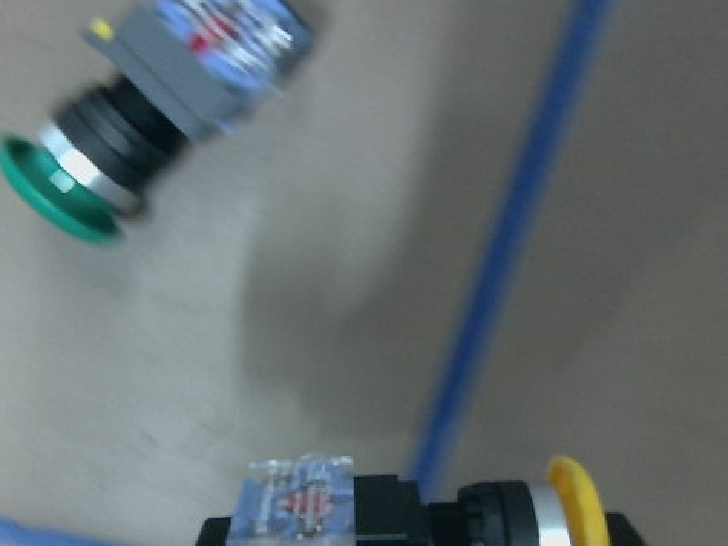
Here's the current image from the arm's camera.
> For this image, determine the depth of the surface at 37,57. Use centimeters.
19.6 centimeters
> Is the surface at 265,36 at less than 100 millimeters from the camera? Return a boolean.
False
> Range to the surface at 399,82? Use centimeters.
19.8 centimeters
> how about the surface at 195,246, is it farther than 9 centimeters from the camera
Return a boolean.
True
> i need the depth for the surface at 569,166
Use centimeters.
20.4 centimeters
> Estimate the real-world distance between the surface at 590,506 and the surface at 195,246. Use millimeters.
128 millimeters
